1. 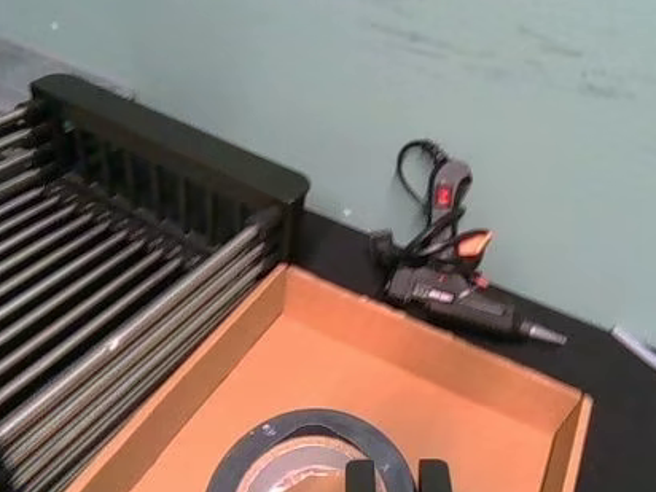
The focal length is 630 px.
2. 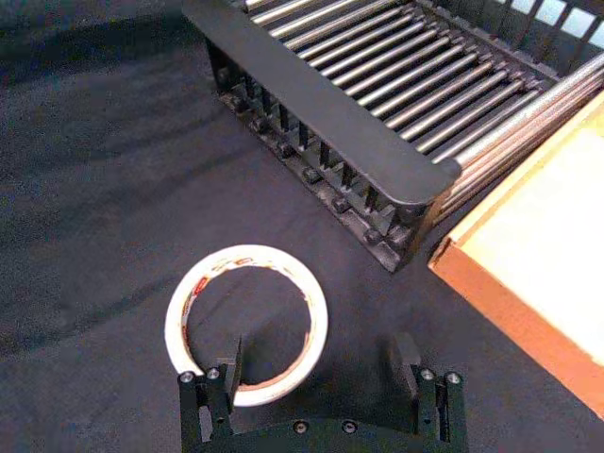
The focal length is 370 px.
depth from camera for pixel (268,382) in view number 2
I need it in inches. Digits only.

7.8

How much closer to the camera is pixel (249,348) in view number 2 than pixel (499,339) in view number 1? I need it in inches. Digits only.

8.1

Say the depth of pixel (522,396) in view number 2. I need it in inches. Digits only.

7.9

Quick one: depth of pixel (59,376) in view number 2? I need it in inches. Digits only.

8.2

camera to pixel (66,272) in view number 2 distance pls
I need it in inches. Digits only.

9.6

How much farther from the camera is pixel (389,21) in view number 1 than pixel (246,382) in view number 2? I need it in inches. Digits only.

7.9

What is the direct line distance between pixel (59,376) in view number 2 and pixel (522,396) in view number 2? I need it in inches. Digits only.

10.1

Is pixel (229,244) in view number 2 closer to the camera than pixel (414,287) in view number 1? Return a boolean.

True

